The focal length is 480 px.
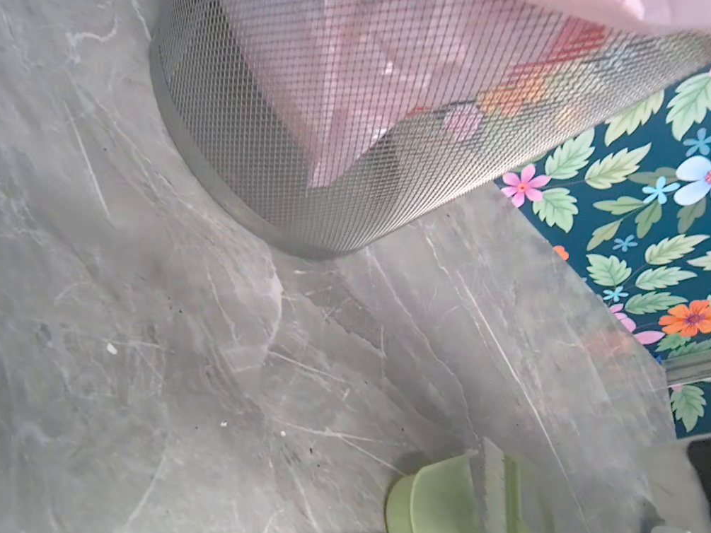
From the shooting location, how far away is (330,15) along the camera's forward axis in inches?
8.49

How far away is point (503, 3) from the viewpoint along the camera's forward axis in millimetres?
192

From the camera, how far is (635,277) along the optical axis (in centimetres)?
74.0

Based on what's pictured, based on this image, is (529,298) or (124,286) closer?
(124,286)

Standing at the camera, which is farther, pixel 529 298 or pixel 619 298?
pixel 619 298

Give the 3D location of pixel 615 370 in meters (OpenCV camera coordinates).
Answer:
(0.358, 0.141, 0.680)

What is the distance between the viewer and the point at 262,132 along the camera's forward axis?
266 mm

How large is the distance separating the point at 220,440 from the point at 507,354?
336mm

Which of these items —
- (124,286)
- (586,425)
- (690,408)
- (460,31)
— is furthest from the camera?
(690,408)

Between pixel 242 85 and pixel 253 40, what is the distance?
23 mm

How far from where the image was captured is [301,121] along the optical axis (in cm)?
25.1

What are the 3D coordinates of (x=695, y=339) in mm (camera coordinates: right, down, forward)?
(550, 118, 813)

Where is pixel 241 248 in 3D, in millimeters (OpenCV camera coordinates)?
(-75, -9, 304)

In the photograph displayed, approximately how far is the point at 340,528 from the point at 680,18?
0.877 feet

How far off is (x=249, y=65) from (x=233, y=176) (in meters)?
0.06

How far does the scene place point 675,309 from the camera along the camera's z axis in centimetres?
77.7

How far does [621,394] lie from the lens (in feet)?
2.18

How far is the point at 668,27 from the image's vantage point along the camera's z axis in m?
0.15

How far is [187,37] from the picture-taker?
10.82 inches

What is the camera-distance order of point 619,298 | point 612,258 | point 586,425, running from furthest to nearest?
point 619,298, point 612,258, point 586,425

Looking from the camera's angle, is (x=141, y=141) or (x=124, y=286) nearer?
(x=124, y=286)

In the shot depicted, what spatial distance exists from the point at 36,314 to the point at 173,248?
8.1cm

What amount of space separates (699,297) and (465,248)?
1.544ft
